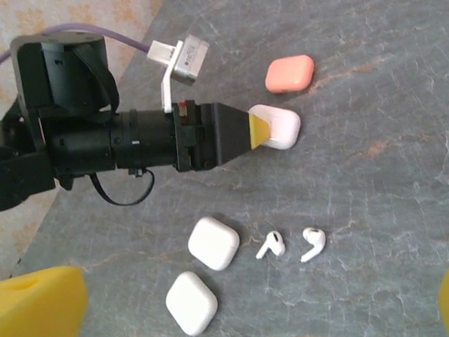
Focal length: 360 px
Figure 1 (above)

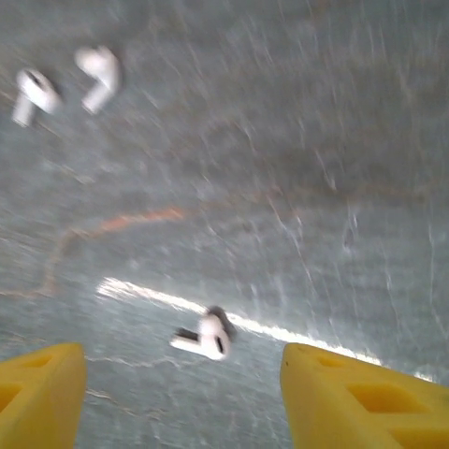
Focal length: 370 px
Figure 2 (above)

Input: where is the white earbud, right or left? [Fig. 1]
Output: Right
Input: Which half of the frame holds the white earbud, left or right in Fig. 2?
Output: Left
